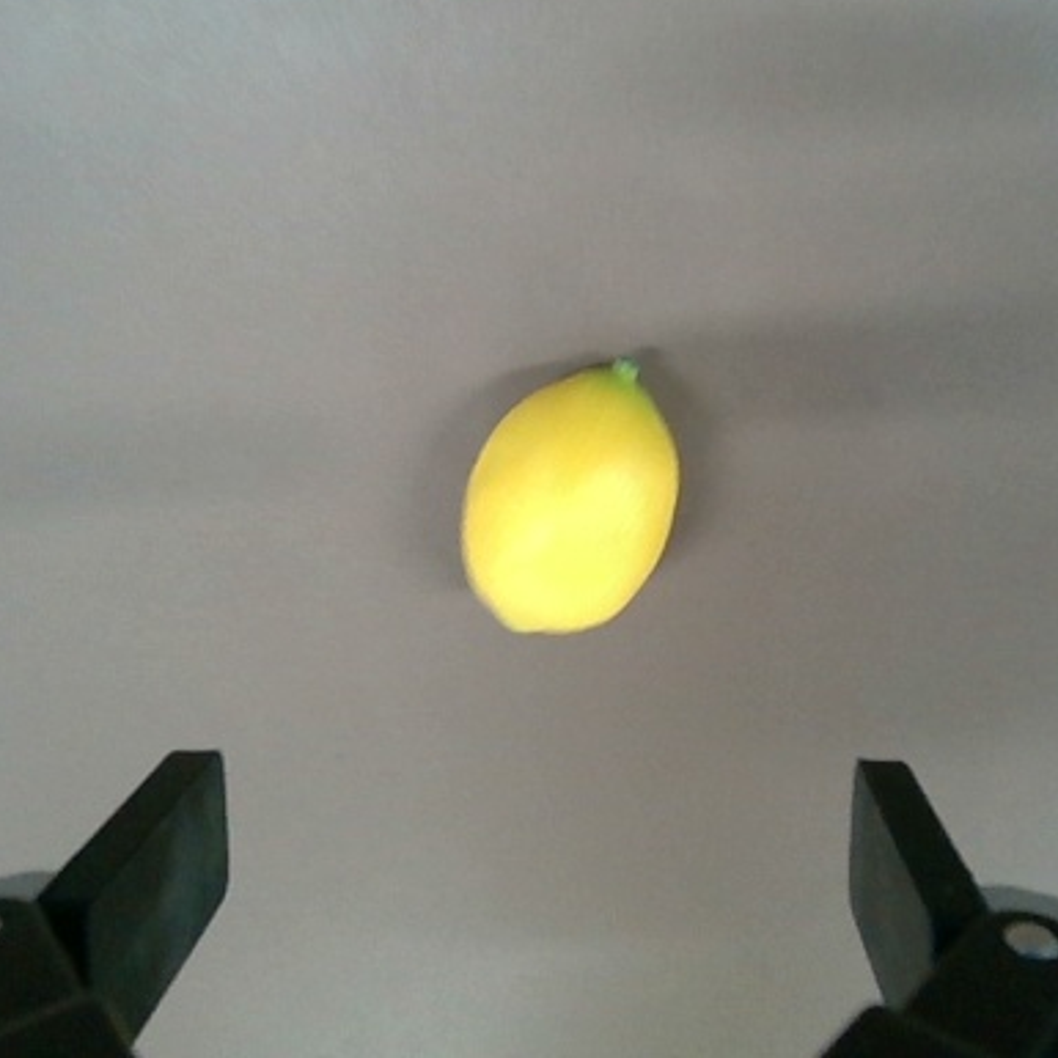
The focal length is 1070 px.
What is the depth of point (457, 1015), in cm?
45.5
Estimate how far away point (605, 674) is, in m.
0.394
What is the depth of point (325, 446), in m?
0.361
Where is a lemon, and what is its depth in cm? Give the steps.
Position in the image: (572, 493)
Edges: (570, 377), (570, 630)
Size in the image = 630 - 377 = 253 px
Physical size: about 7.7 cm
Distance from the camera = focal length * physical size / size in the image = 1070 * 7.7 / 253 = 32.6 cm
